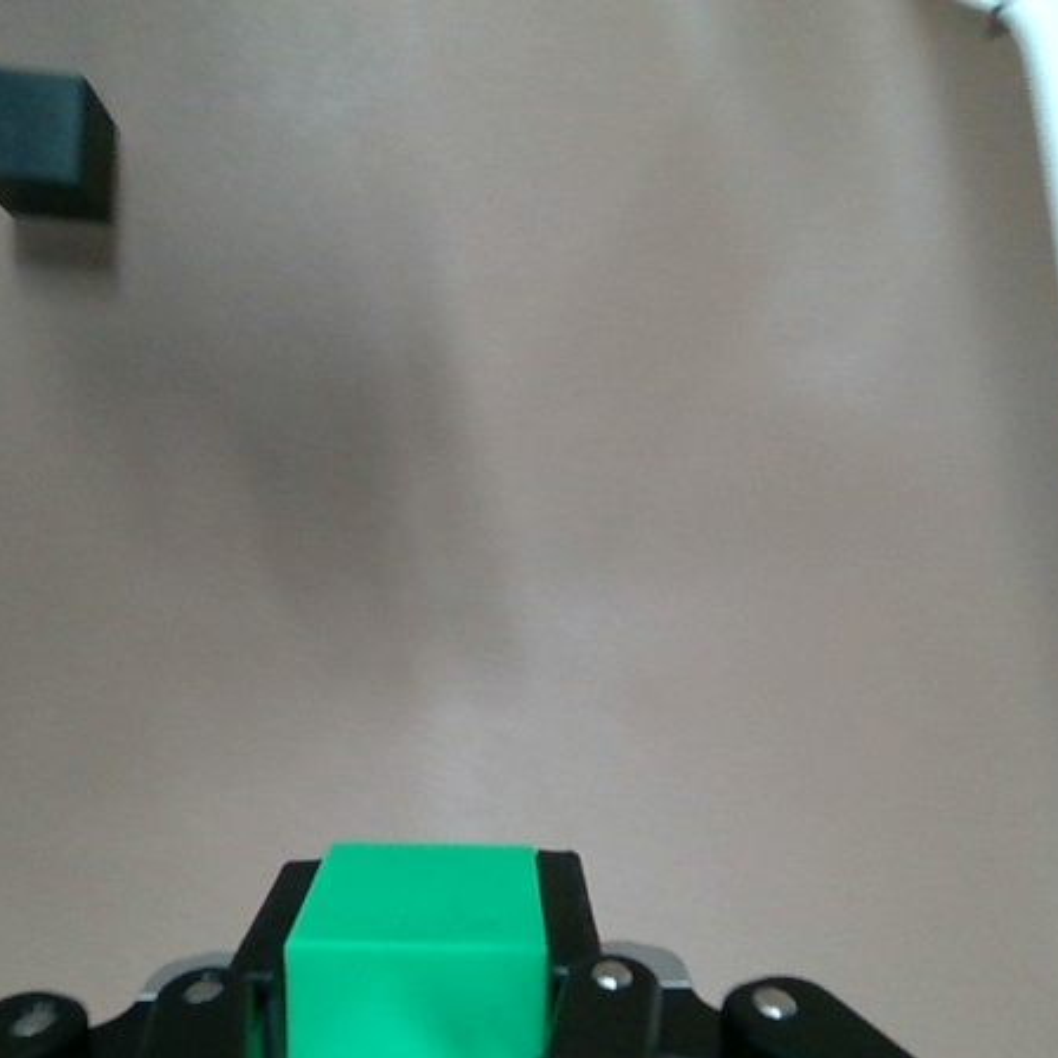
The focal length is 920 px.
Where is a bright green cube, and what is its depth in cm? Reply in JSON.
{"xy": [419, 943], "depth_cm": 12.2}
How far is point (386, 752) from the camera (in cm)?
33.1
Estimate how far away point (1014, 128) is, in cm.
35.5
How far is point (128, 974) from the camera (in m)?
0.322
